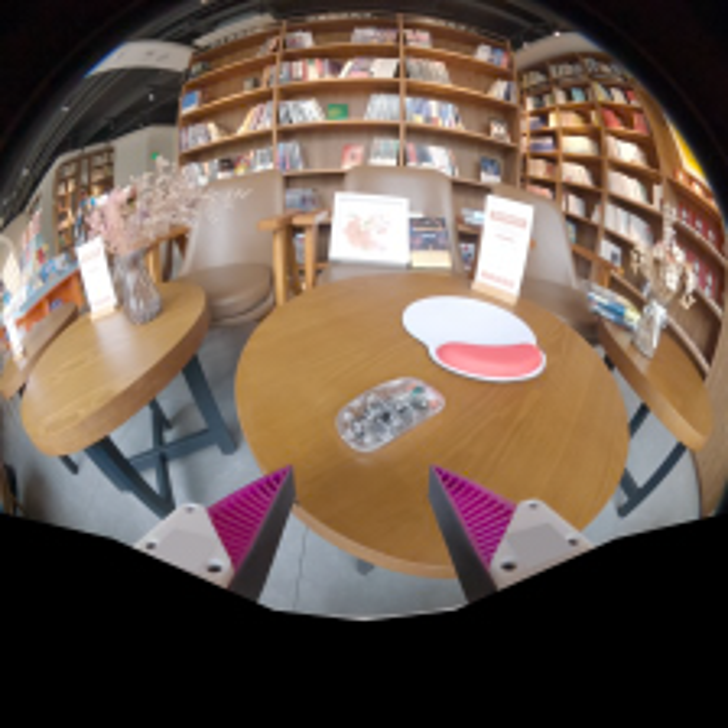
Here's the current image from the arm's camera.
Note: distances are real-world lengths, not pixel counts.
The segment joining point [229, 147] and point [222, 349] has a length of 176.7 cm.
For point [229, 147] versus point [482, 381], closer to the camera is point [482, 381].
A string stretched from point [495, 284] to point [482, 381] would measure 32.7 cm.
